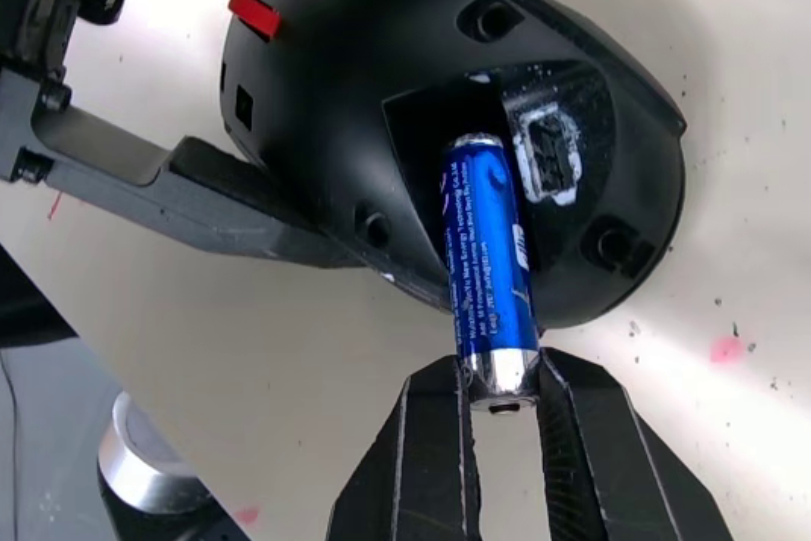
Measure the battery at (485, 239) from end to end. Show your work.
Actual size ≈ 4.7 cm
Endpoints: (474, 136), (505, 407)
Size in the image = √((505 − 474)² + (407 − 136)²) = 273 px
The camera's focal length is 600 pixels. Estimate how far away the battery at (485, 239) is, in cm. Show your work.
Distance = focal length × actual size ÷ size in the image = 600 × 4.7 ÷ 273 = 10.3 cm
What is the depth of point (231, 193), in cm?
11.2
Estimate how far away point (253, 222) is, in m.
0.11
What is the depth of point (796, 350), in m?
0.11
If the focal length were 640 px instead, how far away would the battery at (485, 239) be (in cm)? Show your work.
Distance = focal length × actual size ÷ size in the image = 640 × 4.7 ÷ 273 = 11.0 cm
